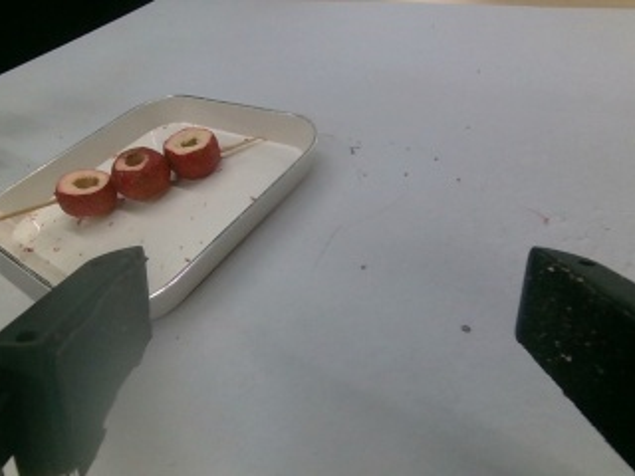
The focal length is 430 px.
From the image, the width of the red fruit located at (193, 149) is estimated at 27mm.
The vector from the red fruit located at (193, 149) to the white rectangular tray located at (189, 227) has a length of 45mm.
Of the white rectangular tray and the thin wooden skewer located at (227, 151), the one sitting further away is the thin wooden skewer.
